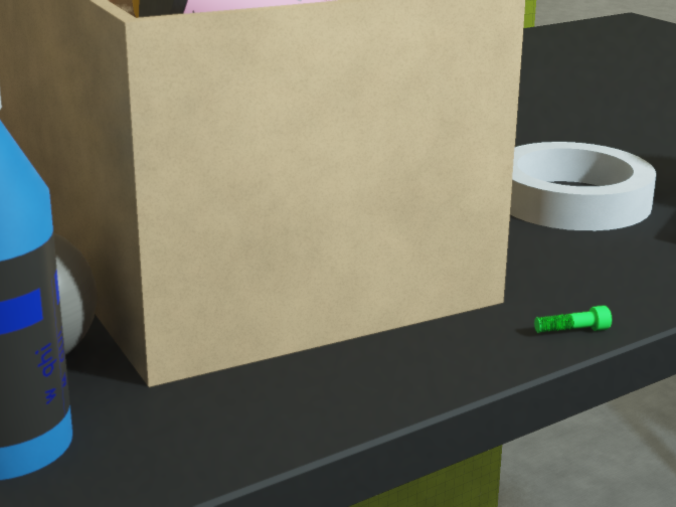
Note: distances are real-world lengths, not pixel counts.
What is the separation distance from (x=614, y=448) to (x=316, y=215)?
1.606 meters

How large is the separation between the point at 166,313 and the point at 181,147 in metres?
0.079

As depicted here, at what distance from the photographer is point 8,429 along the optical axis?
47.0 centimetres

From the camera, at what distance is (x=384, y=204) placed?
571 millimetres

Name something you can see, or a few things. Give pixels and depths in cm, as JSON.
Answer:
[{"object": "bolt", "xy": [575, 320], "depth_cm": 59.4}]

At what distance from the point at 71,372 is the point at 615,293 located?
294mm

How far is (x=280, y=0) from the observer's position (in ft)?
1.903

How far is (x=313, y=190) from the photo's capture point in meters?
0.549

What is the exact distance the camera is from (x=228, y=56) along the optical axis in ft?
1.655

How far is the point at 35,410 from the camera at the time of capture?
0.475 meters

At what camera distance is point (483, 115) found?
579 mm

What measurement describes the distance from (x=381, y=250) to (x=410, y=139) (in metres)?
0.058

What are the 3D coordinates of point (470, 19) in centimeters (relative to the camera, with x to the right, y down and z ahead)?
(6.3, -11.1, 55.5)

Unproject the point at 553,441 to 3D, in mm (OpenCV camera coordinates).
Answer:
(382, 333, 2060)

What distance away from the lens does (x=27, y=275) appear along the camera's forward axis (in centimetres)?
45.3

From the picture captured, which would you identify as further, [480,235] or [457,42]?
[480,235]

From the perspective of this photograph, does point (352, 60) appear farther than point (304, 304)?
No
